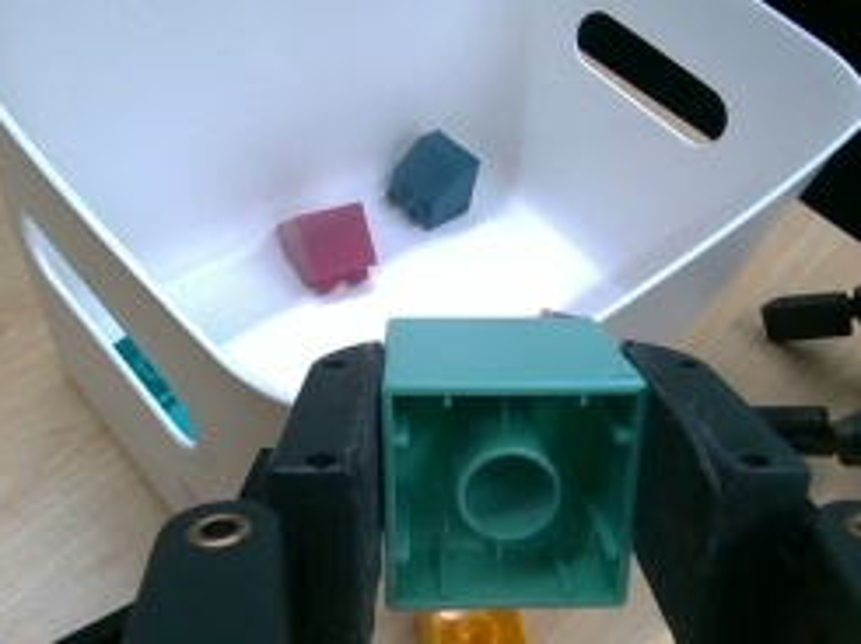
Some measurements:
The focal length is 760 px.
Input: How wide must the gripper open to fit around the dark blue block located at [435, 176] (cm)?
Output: 4.0 centimetres.
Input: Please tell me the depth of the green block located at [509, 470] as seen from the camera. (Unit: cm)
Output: 10.3 centimetres.
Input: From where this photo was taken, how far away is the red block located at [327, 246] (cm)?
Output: 32.9 centimetres.
